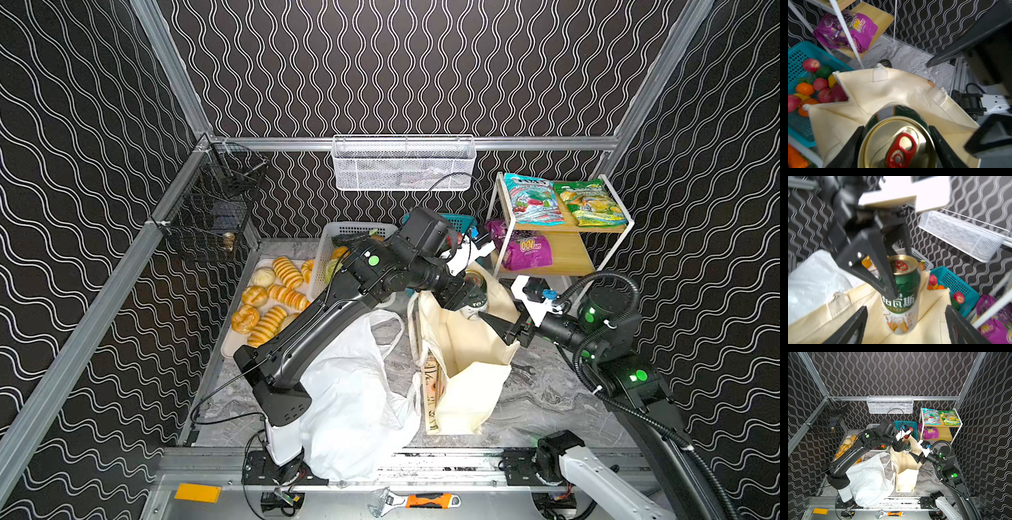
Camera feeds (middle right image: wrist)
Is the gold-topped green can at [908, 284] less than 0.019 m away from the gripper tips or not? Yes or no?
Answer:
No
